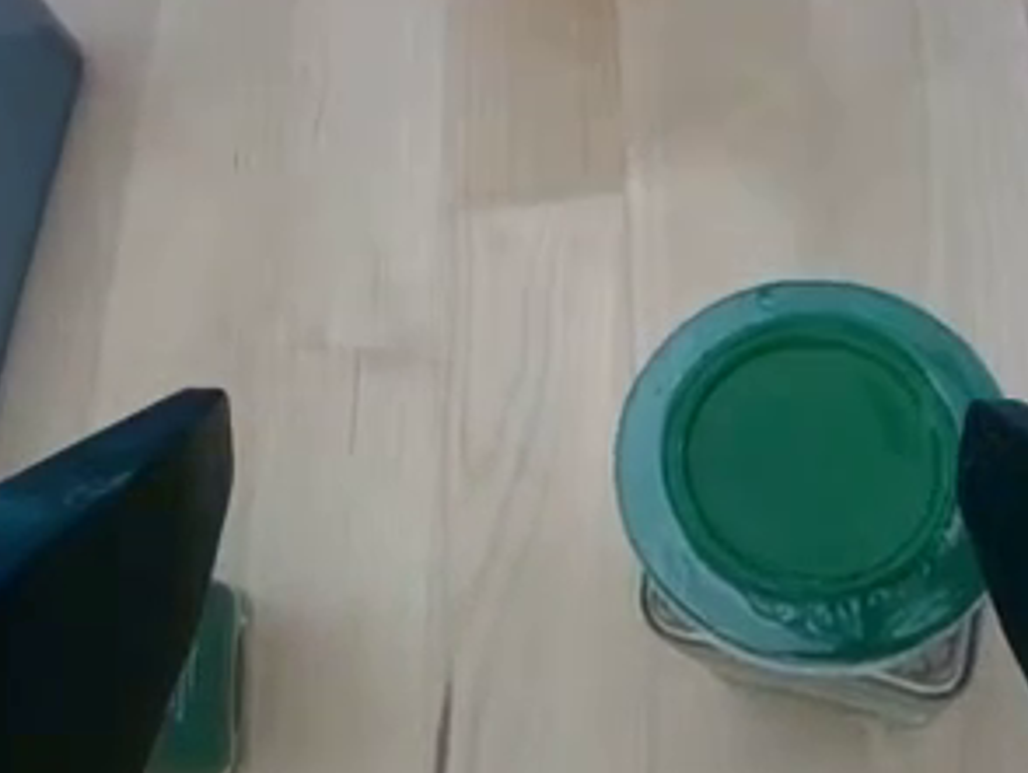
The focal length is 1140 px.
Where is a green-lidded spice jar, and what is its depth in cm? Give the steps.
Pixel: (809, 386)
Edges: (789, 687), (814, 286)
Apparent size = sqrt((814 - 789)^2 + (687 - 286)^2) = 402 px
True size ≈ 4.6 cm
Depth = focal length * true size / apparent size = 1140 * 4.6 / 402 = 13.0 cm
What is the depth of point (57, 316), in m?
0.31
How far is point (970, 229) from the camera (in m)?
0.24
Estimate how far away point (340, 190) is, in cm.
29.5
